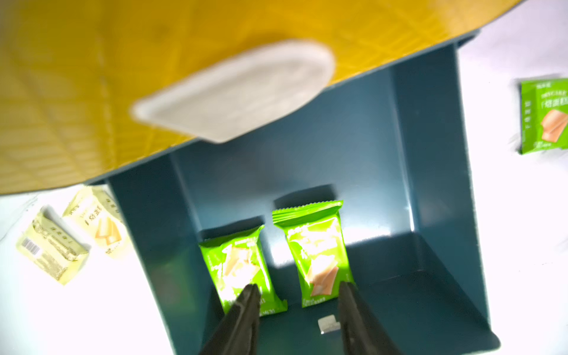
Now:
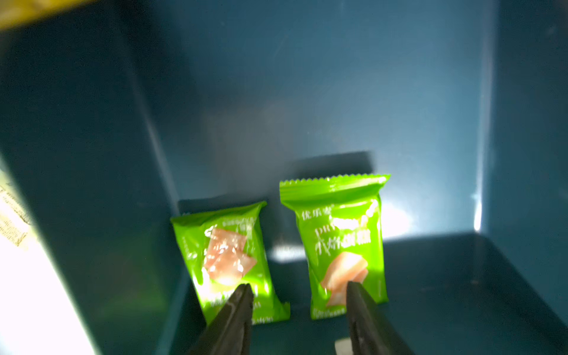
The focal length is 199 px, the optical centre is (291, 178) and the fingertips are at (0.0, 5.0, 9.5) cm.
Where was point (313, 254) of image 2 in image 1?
[299, 259]
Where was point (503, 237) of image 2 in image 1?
[429, 234]
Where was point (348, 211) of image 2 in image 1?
[319, 227]
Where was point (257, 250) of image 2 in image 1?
[260, 260]
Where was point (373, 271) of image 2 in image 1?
[342, 267]
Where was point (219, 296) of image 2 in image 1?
[234, 296]
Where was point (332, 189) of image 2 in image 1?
[306, 212]
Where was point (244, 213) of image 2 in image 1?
[249, 234]
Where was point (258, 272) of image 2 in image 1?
[261, 275]
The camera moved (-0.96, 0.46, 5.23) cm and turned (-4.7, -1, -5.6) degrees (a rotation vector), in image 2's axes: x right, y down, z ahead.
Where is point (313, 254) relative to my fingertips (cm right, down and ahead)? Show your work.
Same point in image 1: (299, 259)
Lens distortion: small
Corrected for the turn = (299, 259) rotated by (4.7, 1, 5.6) degrees = (295, 241)
Shift in x = 295 - 313 = -18 px
Pixels from centre = 295 - 291 = 4 px
Depth = (focal length * move right - pixels from centre * move ahead) / shift = (199 * (-0.96) - 4 * 5.23) / (-18) = (-191.04 - 20.92) / (-18) = -211.96 / (-18) = 11.8 cm
Right of the camera ~ 1.3 cm
Down from the camera ~ 4.2 cm
Offset = (right, down, depth) - fingertips = (1.3, 4.2, 11.8) - (0.0, 5.0, 9.5) = (1.3, -0.8, 2.3) cm
Between the fingers? no
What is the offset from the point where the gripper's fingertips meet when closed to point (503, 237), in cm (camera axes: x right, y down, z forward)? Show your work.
Same point in image 1: (429, 234)
Lens distortion: small
Corrected for the turn = (429, 234) rotated by (4.7, 1, 5.6) degrees = (426, 230)
Shift in x = 426 - 503 = -77 px
Pixels from centre = 426 - 291 = 135 px
Depth = (focal length * move right - pixels from centre * move ahead) / shift = (199 * (-0.96) - 135 * 5.23) / (-77) = (-191.04 - 706.05) / (-77) = -897.09 / (-77) = 11.7 cm
Right of the camera ~ 12.5 cm
Down from the camera ~ 3.2 cm
Offset = (right, down, depth) - fingertips = (12.5, 3.2, 11.7) - (0.0, 5.0, 9.5) = (12.5, -1.8, 2.2) cm
Between the fingers? no
